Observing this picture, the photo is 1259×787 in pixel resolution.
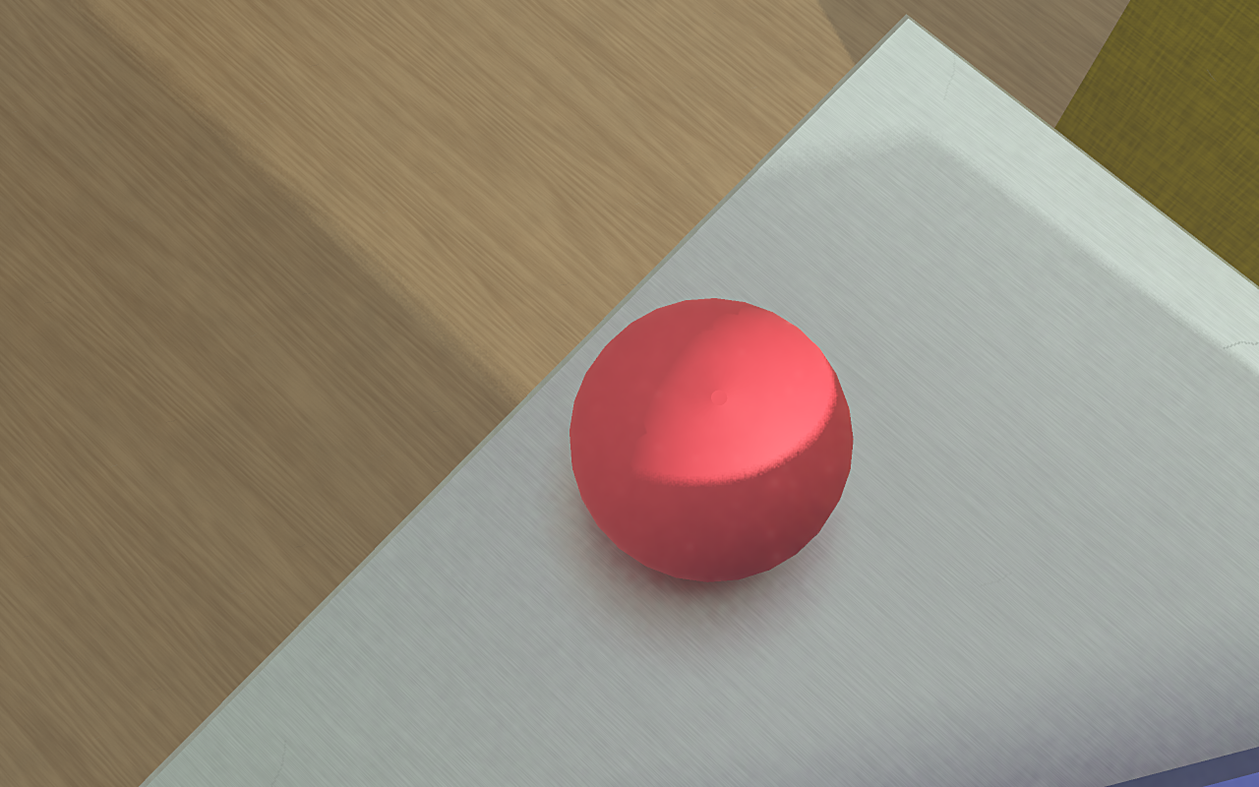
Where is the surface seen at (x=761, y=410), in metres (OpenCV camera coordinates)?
(0.030, 0.004, 0.330)

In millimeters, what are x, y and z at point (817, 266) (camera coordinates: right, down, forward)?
(53, -36, 414)

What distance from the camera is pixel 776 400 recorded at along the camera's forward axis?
0.332 meters

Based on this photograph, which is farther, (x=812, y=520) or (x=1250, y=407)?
(x=1250, y=407)

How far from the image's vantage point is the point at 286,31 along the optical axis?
4.486 feet

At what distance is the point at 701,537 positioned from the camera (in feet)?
1.100

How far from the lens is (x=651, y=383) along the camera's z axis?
33.4cm

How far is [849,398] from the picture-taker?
1.320 feet

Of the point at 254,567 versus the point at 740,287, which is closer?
the point at 740,287

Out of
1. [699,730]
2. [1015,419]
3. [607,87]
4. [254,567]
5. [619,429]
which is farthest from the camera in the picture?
[607,87]

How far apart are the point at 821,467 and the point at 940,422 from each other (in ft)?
0.245

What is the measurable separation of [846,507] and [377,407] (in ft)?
2.977

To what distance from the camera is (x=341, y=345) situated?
1.275 metres

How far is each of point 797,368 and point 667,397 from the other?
1.25 inches

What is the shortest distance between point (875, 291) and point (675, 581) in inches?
3.94

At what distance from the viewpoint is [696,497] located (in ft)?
1.083

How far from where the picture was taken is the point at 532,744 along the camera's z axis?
37.4cm
